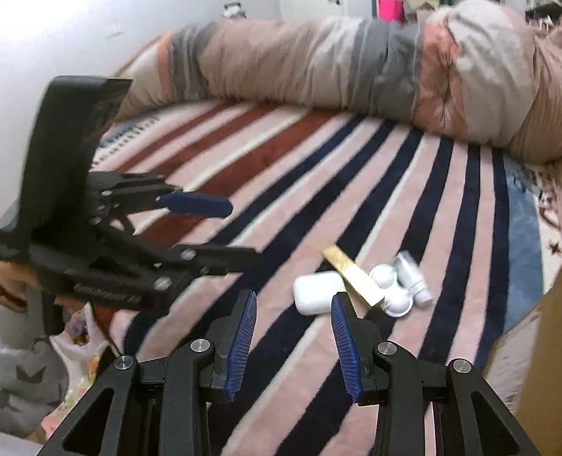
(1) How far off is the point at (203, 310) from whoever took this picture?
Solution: 25.8 cm
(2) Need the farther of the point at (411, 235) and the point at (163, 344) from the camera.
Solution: the point at (411, 235)
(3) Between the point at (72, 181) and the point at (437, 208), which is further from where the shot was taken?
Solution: the point at (437, 208)
